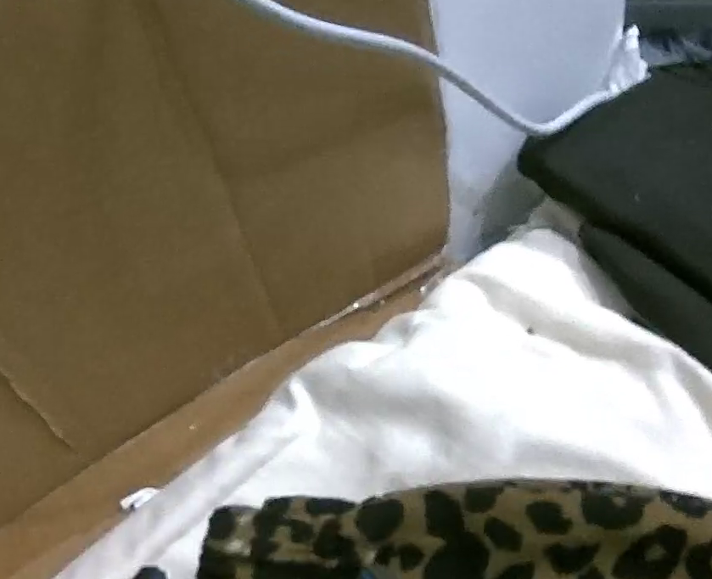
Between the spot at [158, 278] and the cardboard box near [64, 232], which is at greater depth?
The spot at [158, 278].
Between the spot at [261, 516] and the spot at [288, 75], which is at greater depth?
The spot at [288, 75].
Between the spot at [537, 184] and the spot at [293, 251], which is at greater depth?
The spot at [537, 184].
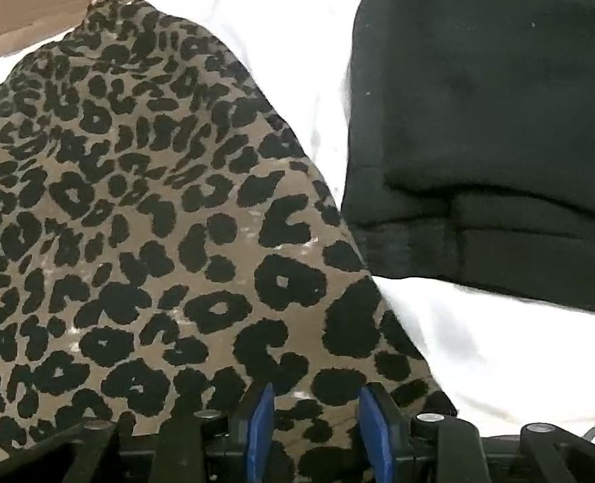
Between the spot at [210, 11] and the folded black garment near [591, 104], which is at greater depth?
The spot at [210, 11].
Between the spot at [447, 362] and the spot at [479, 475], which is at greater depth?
The spot at [447, 362].
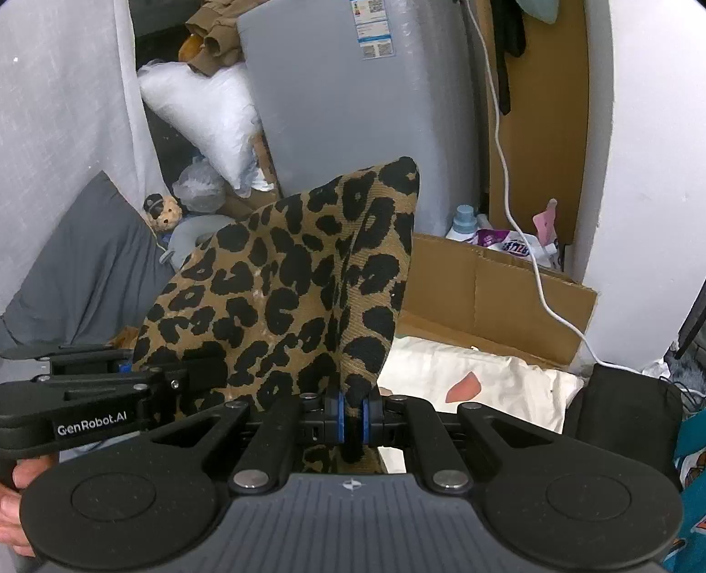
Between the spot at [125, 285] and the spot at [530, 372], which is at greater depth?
The spot at [125, 285].
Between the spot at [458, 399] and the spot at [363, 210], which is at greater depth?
The spot at [458, 399].
